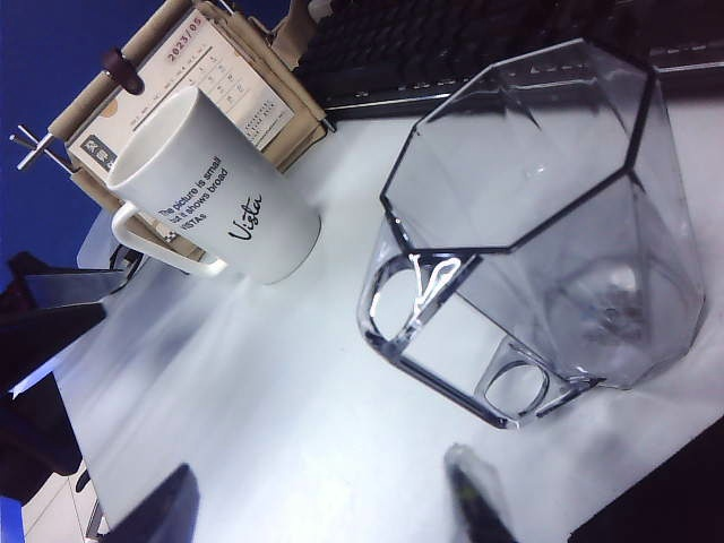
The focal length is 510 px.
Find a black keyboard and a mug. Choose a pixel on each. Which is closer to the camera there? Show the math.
Black keyboard: pixel (380, 57), depth ≈ 38.8 cm
Mug: pixel (189, 170), depth ≈ 29.8 cm
Compare the depths: 29.8 < 38.8
Closer to the camera: mug
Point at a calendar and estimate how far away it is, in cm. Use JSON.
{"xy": [195, 57], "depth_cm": 42.8}
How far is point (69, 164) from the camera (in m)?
0.451
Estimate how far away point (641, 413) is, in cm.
18.1
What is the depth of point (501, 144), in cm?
18.7
